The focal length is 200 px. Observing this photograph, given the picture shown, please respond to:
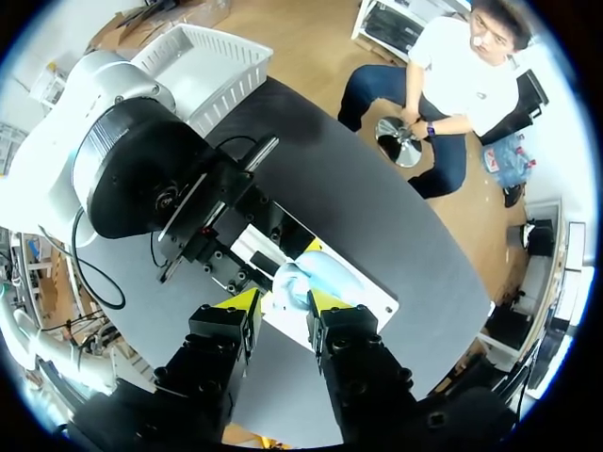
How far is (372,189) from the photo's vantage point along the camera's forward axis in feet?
1.049

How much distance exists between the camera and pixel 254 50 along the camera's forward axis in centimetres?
26.3

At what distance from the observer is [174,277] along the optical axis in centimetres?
30.2

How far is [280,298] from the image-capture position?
0.333ft

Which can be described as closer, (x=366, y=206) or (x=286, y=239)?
(x=286, y=239)

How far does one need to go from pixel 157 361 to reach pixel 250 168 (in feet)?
1.585

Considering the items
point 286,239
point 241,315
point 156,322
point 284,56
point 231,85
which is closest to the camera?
point 241,315

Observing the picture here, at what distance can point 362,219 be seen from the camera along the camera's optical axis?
31.7 cm

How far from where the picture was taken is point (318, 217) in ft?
1.034

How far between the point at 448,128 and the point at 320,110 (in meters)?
0.597

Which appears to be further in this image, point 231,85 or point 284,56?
point 284,56

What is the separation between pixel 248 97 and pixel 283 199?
213mm

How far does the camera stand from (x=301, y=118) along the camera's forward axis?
324 mm

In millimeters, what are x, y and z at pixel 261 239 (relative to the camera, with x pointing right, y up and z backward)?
(-44, -31, -303)

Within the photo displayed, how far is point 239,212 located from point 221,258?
0.033m

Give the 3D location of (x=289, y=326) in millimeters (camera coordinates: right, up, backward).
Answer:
(-1, -177, -297)

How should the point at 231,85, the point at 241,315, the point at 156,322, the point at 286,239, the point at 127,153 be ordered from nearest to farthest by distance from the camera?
the point at 127,153
the point at 241,315
the point at 286,239
the point at 231,85
the point at 156,322

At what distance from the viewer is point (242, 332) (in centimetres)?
6.9

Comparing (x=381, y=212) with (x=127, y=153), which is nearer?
(x=127, y=153)

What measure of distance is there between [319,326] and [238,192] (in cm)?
8.5

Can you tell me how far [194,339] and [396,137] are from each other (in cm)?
141.7

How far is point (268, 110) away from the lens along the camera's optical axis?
324 mm

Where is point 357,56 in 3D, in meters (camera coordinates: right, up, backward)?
(0.551, 1.339, -1.163)
